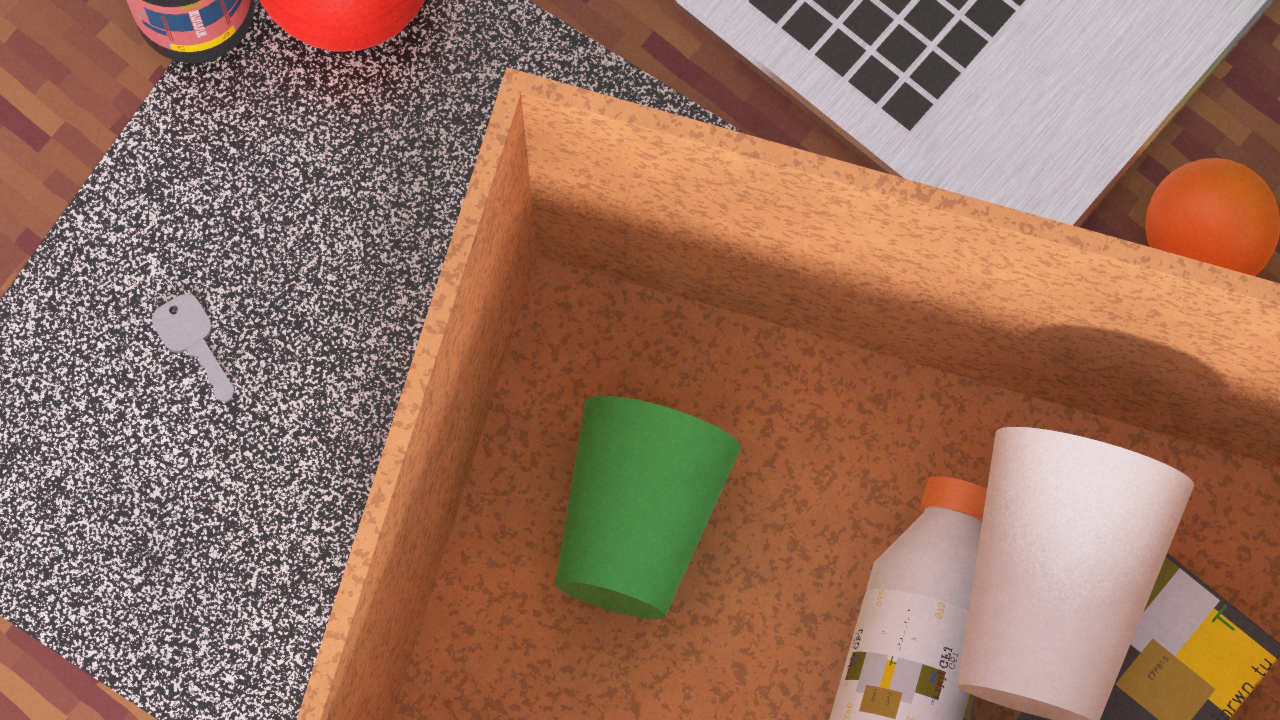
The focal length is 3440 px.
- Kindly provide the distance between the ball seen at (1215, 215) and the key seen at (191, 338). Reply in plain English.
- Close to 1.4 ft.
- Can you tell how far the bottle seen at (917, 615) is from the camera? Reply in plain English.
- Looks like 4.6 ft.
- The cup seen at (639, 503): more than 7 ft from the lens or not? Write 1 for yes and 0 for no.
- 0
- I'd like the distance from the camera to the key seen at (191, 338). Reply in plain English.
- Looks like 4.9 ft.
